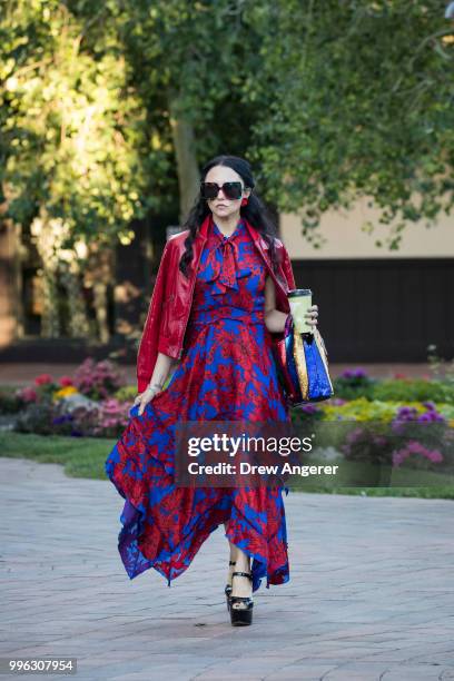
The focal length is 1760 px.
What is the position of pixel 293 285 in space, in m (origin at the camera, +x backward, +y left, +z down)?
(-7.12, -0.27, -0.22)

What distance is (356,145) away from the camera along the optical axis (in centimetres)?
1845

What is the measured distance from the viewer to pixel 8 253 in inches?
1172

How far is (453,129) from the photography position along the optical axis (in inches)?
666

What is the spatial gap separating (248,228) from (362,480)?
5707 mm

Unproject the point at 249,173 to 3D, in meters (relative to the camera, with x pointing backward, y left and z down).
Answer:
(-7.18, -0.09, -0.68)

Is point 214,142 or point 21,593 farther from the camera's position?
point 214,142

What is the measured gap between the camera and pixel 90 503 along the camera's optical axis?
11266 mm

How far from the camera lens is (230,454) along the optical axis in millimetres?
6898

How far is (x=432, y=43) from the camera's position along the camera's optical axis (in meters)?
18.6

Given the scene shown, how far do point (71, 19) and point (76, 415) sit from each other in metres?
8.64

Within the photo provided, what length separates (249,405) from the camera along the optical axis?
22.8 feet

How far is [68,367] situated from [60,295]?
1.42m

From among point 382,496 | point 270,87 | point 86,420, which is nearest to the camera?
point 382,496

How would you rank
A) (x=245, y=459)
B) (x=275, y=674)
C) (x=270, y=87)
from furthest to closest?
(x=270, y=87), (x=245, y=459), (x=275, y=674)

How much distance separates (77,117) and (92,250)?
267 inches

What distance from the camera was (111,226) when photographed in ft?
78.3

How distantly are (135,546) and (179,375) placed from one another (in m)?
0.71

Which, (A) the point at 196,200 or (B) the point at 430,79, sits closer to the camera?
(A) the point at 196,200

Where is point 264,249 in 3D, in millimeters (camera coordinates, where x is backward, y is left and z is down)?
(-7121, -151, -367)

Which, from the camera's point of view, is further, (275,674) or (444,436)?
(444,436)

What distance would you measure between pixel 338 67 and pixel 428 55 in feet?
3.34

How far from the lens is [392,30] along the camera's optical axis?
18188 mm
